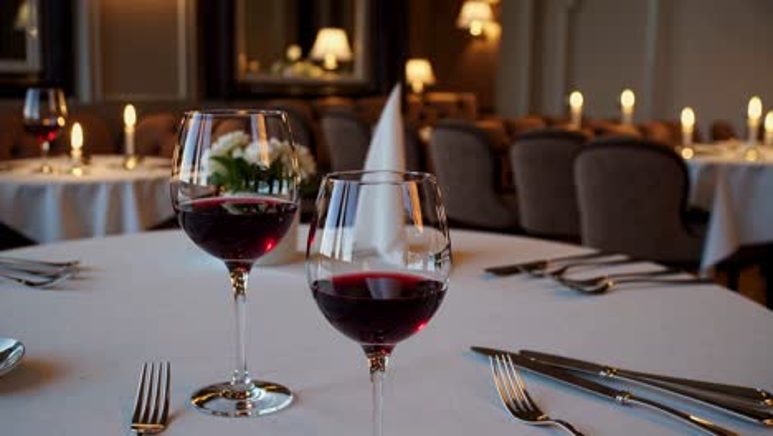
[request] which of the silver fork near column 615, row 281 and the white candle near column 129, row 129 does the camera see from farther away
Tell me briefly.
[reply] The white candle.
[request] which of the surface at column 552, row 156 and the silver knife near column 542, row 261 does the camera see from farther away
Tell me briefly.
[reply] The surface at column 552, row 156.
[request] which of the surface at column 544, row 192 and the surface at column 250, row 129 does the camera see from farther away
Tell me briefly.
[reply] The surface at column 544, row 192.
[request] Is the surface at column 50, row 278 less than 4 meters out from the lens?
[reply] Yes
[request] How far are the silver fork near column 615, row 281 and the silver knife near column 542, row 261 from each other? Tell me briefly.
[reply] About 0.10 meters apart.
